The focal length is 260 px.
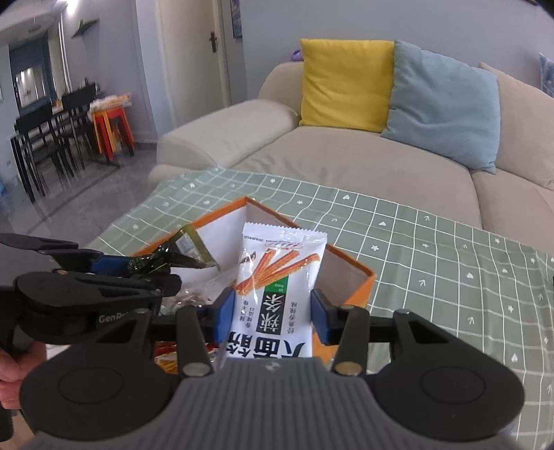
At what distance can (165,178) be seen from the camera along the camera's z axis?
29.91 inches

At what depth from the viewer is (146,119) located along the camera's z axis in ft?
6.456

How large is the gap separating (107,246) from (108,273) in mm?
364

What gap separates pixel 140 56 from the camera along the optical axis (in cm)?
156.0

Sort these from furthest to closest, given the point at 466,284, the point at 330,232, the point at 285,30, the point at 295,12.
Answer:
the point at 285,30
the point at 295,12
the point at 330,232
the point at 466,284

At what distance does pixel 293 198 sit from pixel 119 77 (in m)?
2.415

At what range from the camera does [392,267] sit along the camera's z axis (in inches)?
15.38

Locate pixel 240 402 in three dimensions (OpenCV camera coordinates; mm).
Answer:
(-7, 35, 45)

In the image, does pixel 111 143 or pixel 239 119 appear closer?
pixel 239 119

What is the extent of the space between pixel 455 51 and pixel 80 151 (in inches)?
121.83

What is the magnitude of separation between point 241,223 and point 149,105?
6.827 feet

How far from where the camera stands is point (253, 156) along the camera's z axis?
76.7cm

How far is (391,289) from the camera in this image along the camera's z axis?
0.357 metres

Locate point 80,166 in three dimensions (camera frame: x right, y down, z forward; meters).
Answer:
(-2.103, -0.731, 2.178)

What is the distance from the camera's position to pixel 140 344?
0.211ft

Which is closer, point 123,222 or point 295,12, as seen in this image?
point 123,222

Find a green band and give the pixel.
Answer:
(277, 287)

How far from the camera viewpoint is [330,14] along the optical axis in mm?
898

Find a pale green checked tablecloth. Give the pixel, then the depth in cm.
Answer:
(432,249), 41.5 cm
